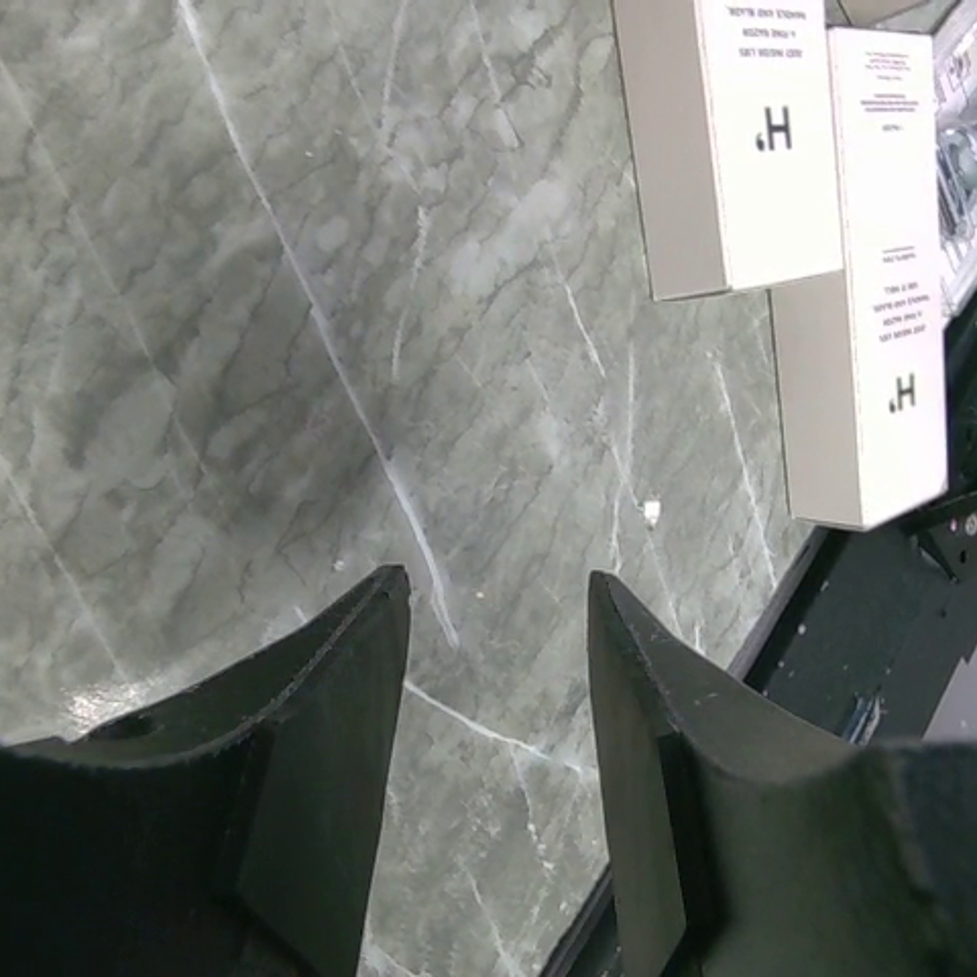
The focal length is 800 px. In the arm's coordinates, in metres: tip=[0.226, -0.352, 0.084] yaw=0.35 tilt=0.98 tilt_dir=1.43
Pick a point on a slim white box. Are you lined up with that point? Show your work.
Slim white box: pixel (723, 76)
Spot straight below the gripper: (351, 548)
Error right in the image ≈ 0.094 m
Error up in the image ≈ 0.131 m
Image right, in the arm's axes = (cos(yaw), sin(yaw)) = (cos(0.35), sin(0.35)) = (0.939, 0.343)
Image up, in the arm's axes = (-sin(yaw), cos(yaw)) = (-0.343, 0.939)
Move = error right * image right + error up * image up = 0.094 * (0.939, 0.343) + 0.131 * (-0.343, 0.939) = (0.043, 0.155) m
New position = tip + move = (0.226, -0.352) + (0.043, 0.155) = (0.269, -0.197) m
Length of the move = sqrt(0.043^2 + 0.155^2) = 0.161 m
Lined up (within 0.02 m)? 0.161 >= 0.02, so no
